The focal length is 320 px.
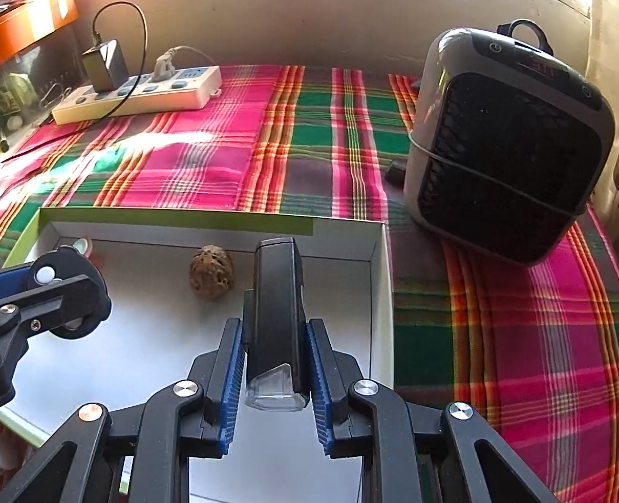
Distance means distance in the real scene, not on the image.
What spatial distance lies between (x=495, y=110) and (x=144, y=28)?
0.533 m

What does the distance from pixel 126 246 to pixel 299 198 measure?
0.411 ft

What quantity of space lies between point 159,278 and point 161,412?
0.126 meters

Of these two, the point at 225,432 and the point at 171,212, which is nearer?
the point at 225,432

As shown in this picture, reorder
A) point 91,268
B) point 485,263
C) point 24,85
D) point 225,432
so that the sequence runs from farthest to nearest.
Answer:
point 24,85 > point 485,263 > point 91,268 > point 225,432

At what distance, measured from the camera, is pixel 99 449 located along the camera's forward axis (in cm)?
4.8

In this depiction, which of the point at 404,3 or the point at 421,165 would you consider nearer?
the point at 421,165

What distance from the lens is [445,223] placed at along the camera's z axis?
0.591 ft

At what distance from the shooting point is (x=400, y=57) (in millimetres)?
398

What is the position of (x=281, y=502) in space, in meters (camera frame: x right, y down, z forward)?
(-0.008, 0.112, 0.108)

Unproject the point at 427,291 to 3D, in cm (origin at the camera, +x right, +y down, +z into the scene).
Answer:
(7.0, 2.4, 17.7)

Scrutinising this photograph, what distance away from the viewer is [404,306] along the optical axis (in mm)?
171

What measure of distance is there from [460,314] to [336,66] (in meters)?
0.413

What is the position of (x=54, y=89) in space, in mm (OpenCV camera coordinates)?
(-447, -296, 370)

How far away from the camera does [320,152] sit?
0.254 meters

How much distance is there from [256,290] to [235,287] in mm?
62

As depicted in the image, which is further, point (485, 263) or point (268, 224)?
point (485, 263)

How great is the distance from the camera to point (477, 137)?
0.135 m

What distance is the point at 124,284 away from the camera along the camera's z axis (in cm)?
17.1

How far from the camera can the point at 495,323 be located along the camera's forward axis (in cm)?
16.4

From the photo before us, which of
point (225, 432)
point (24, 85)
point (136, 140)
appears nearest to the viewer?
point (225, 432)

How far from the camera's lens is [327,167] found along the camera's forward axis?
0.240 m

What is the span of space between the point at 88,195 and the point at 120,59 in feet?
0.731
